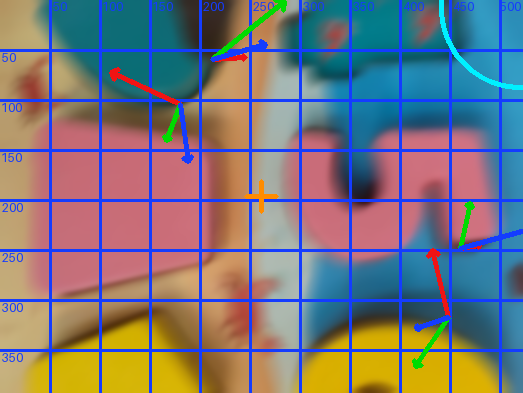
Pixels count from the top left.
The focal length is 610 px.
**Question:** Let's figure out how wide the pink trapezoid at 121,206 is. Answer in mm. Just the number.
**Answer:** 33

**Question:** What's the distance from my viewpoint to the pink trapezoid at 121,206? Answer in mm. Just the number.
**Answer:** 113

